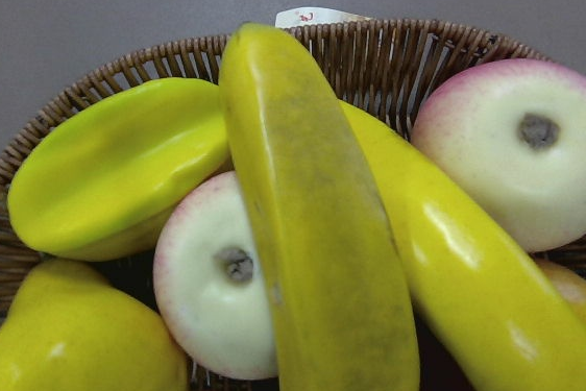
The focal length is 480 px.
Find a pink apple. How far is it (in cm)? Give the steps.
Position in the image: (208, 276)
Edges: (187, 195), (229, 377)
Size in the image = sqrt((229 - 187)^2 + (377 - 195)^2) = 187 px
True size: about 6.5 cm
Distance from the camera = focal length * true size / size in the image = 480 * 6.5 / 187 = 16.7 cm
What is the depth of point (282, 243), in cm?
13.4
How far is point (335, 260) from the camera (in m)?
0.132
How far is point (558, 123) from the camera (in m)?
0.170
